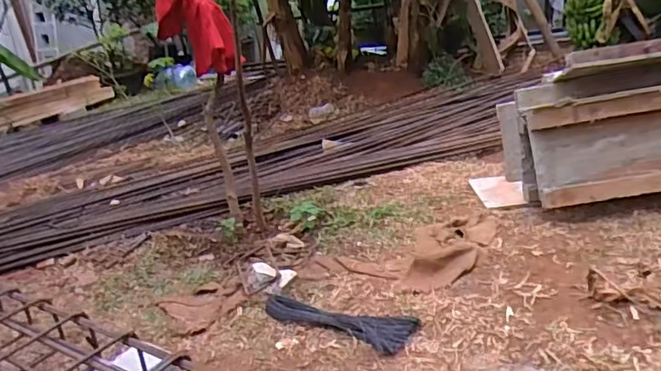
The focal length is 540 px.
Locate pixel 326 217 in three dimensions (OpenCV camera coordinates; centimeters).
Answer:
(-1.3, 10.4, 178.8)

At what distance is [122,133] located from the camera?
272.0 cm

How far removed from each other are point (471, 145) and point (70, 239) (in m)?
1.646

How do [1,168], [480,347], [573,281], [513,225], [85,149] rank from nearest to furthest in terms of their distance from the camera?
[480,347] → [573,281] → [513,225] → [1,168] → [85,149]

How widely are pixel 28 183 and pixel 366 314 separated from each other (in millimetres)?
1771

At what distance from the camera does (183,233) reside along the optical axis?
1813 millimetres

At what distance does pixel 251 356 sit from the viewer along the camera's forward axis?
1214 mm

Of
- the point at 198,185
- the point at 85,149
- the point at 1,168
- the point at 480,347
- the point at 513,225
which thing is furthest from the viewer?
the point at 85,149

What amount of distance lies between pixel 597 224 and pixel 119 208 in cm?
158.4

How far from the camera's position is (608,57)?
4.846 feet

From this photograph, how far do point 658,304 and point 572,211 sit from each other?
569mm

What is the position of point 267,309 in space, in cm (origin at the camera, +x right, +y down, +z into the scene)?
(-15.9, 31.0, 136.7)

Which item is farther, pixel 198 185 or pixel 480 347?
pixel 198 185

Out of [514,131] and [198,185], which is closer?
[514,131]

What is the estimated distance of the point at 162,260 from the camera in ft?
5.482

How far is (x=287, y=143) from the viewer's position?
7.750 ft

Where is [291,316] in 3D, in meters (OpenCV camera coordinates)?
(-0.093, 0.318, 1.321)

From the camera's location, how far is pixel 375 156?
2.334 m

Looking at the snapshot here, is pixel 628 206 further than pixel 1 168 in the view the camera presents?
No

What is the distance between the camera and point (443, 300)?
1246 millimetres

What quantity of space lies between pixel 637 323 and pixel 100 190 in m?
1.967

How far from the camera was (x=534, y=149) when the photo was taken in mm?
1557

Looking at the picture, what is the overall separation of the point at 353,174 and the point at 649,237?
1.093m
